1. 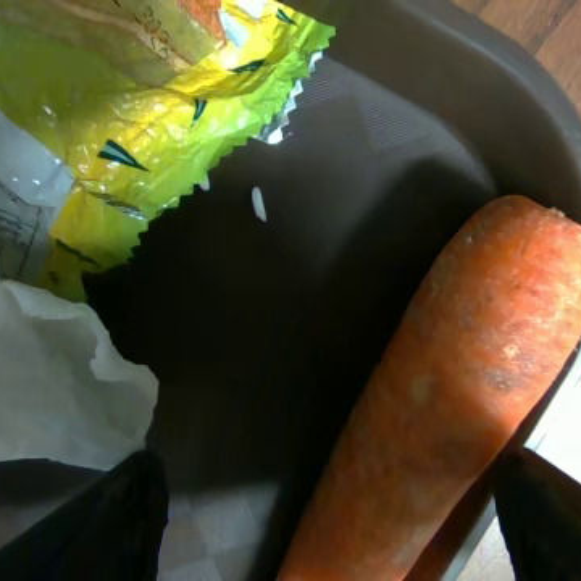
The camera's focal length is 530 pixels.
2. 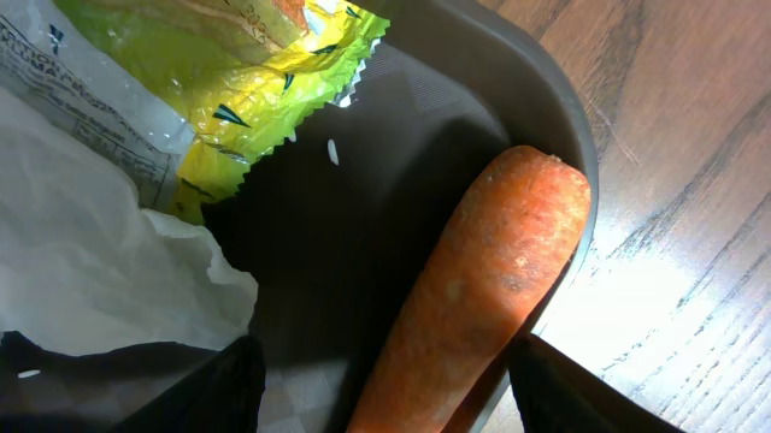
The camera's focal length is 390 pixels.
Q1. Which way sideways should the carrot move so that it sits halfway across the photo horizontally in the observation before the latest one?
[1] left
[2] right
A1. 1

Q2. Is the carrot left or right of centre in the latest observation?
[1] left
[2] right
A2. 2

